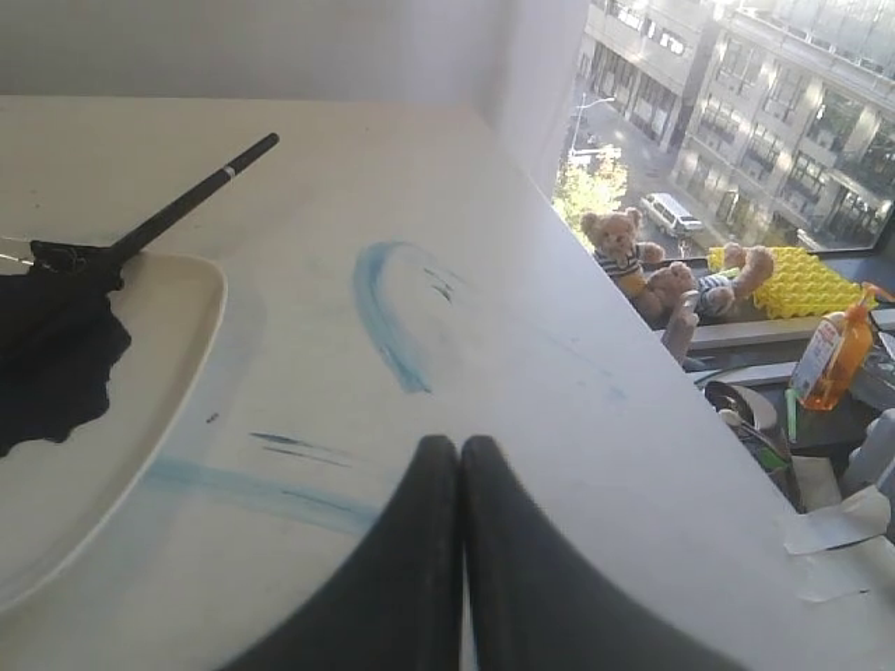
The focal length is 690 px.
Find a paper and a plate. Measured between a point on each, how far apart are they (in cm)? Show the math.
Paper: at (862, 516), depth ≈ 32.0 cm
Plate: at (63, 489), depth ≈ 28.8 cm
Difference across the image ≈ 35.0 cm
Depth difference = 32.0 - 28.8 = 3.2 cm
Straight-line distance = √(difference across the image² + depth difference²) = √(35.0² + 3.2²) = 35.1 cm
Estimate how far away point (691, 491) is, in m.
0.328
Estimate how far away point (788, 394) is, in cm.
145.6
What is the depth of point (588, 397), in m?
0.374
